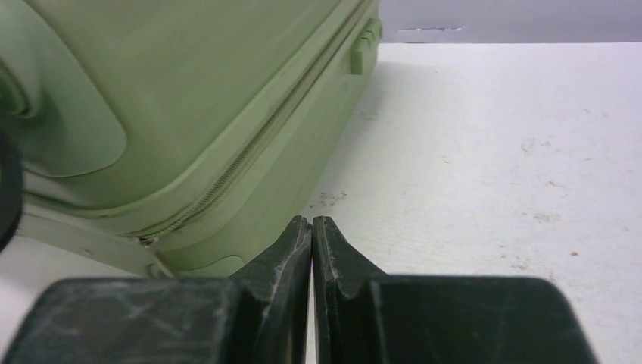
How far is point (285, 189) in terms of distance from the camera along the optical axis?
0.263 metres

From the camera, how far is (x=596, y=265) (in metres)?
0.238

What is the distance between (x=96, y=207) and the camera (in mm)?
149

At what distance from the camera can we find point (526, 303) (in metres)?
0.032

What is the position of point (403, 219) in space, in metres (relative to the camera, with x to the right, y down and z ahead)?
(0.076, 0.034, 0.295)

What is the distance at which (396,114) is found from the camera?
40.5 cm

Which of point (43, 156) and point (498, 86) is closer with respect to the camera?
point (43, 156)

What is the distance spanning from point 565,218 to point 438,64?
11.38 inches

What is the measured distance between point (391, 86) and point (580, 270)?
12.07 inches

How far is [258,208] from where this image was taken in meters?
0.223

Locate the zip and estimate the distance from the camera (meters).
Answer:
[243,162], 0.192 meters

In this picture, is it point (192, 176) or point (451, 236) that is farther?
point (451, 236)

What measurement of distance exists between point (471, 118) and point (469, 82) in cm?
8.3

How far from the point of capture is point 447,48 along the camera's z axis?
50.4cm

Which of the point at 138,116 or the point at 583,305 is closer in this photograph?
the point at 138,116

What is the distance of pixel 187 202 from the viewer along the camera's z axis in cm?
16.3

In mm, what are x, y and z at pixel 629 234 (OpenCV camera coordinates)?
(239, 41, 250)

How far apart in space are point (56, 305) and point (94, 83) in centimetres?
11.2
